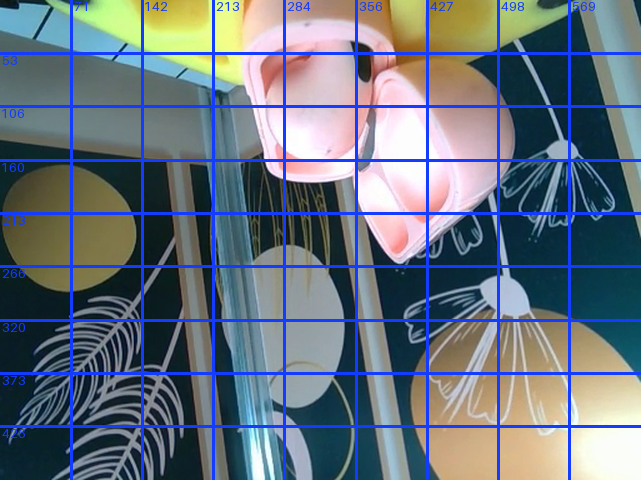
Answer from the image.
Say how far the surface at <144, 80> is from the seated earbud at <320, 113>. 83.3cm.
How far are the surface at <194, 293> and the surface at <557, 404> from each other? 53.8cm.
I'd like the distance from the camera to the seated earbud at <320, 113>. 6.7cm.
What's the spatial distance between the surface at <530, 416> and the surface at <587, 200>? 22.9cm.
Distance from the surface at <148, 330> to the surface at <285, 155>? 69.1cm.
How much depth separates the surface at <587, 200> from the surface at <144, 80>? 33.3cm.
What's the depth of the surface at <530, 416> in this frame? 51.2cm.
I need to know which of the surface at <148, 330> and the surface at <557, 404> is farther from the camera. The surface at <148, 330>.
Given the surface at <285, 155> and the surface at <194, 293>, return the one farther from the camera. The surface at <194, 293>.
